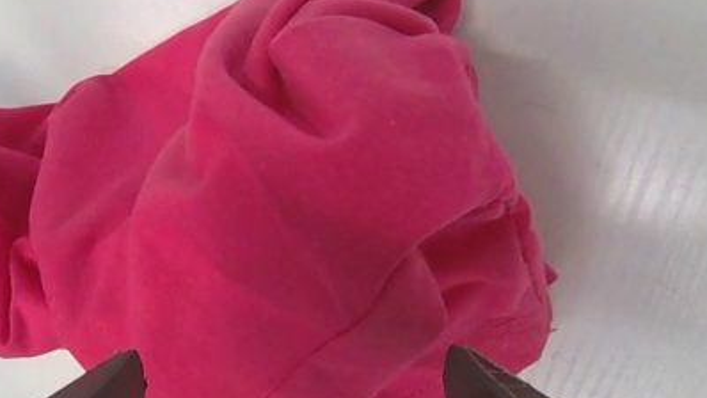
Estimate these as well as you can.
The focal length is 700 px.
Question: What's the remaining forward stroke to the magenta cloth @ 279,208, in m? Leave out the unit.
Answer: 0.028

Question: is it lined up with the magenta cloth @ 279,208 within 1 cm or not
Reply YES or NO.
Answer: NO

